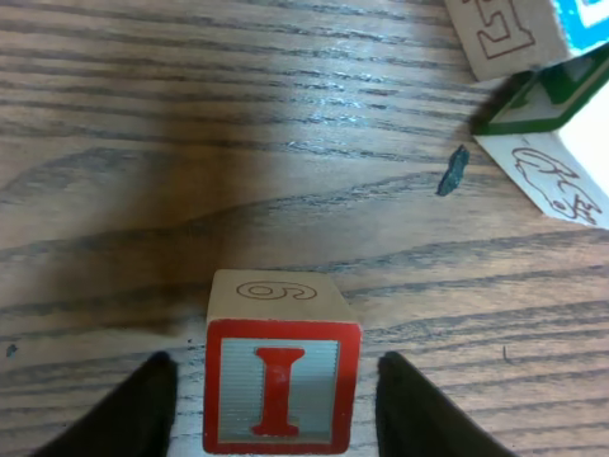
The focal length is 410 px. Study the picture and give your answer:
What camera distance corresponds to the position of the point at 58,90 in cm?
9.0

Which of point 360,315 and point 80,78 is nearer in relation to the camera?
point 80,78

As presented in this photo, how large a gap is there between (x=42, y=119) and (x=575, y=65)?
11.6 centimetres

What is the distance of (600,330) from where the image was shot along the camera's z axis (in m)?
0.12

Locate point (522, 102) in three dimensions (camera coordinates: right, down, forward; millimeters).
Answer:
(49, -28, 97)

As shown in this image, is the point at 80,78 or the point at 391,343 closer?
the point at 80,78

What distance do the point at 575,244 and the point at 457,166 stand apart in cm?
4.1

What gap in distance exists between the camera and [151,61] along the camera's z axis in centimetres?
9.2

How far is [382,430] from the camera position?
0.283ft

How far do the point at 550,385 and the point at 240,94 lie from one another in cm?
11.9

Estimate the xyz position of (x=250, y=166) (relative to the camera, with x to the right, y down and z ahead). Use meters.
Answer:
(-0.013, -0.015, 0.100)

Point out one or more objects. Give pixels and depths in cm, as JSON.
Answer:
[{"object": "red block", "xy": [281, 386], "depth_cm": 7.9}]

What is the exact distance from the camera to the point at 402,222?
0.11 m

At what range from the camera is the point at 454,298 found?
0.12 m

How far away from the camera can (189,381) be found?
109 millimetres

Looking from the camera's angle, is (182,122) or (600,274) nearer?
(182,122)

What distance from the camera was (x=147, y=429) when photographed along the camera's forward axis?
0.227 feet
